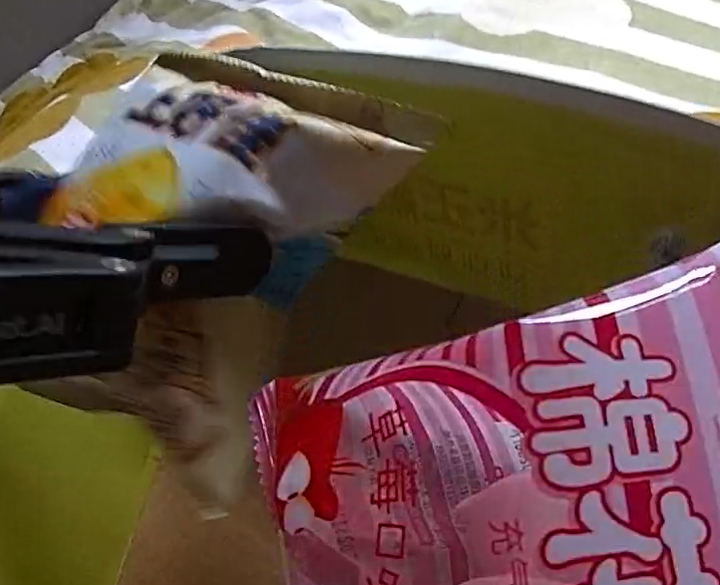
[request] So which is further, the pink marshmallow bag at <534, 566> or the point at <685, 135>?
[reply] The point at <685, 135>.
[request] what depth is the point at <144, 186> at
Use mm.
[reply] 153mm.
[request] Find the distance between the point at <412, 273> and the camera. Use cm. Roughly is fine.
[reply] 30cm.
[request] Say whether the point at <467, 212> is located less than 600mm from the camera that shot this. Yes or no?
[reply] Yes.
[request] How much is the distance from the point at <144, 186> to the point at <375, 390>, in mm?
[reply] 95mm.
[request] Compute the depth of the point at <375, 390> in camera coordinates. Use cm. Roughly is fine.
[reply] 9cm.
